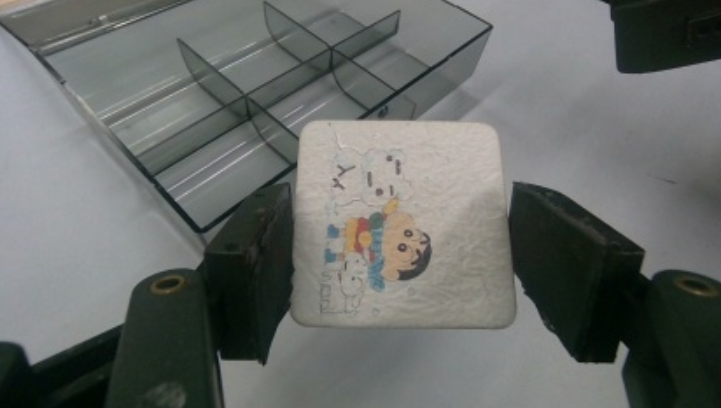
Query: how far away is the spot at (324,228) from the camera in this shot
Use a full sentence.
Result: In this image, the depth of the spot at (324,228) is roughly 9.0 centimeters.
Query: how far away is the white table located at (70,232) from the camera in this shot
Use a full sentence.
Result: In this image, the depth of the white table located at (70,232) is roughly 16.8 centimeters.
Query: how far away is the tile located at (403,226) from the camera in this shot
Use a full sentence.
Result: In this image, the depth of the tile located at (403,226) is roughly 8.9 centimeters.
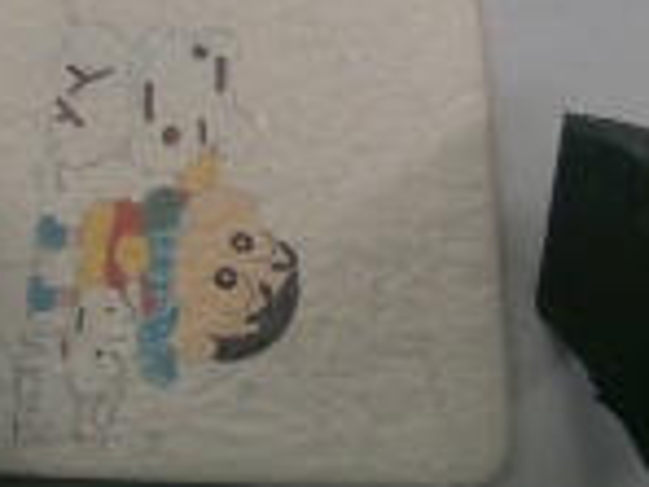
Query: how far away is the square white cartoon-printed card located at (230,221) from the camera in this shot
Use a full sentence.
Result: In this image, the depth of the square white cartoon-printed card located at (230,221) is roughly 8.9 centimeters.
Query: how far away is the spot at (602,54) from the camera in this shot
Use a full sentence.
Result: In this image, the depth of the spot at (602,54) is roughly 12.0 centimeters.
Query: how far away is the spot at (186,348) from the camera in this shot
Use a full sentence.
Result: In this image, the depth of the spot at (186,348) is roughly 8.6 centimeters.
